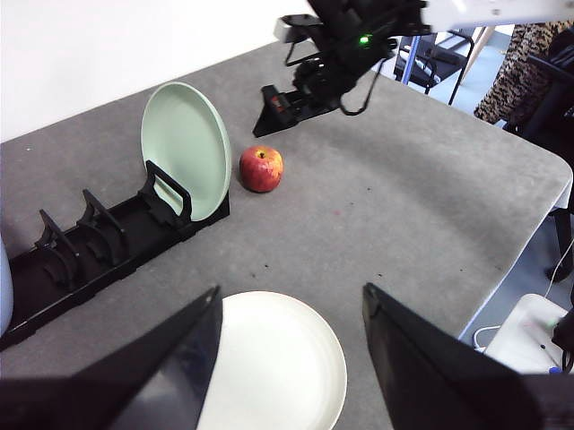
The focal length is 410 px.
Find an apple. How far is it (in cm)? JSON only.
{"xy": [262, 161], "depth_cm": 66.1}
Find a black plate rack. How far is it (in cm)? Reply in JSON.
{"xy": [106, 245], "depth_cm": 56.5}
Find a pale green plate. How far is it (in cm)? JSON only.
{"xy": [184, 134], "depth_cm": 61.3}
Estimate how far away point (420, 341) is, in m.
0.092
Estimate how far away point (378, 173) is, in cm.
75.6
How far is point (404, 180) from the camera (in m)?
0.747
